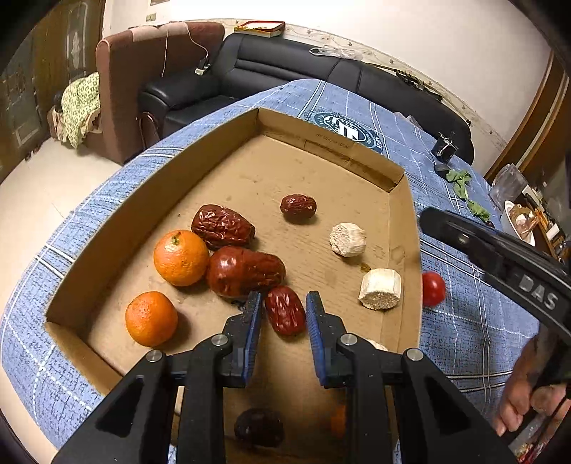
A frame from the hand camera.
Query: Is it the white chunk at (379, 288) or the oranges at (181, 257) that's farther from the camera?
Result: The white chunk.
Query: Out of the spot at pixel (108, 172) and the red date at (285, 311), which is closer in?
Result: The red date at (285, 311).
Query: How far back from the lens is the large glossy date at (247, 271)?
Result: Approximately 119 mm.
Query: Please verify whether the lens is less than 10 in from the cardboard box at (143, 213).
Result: Yes.
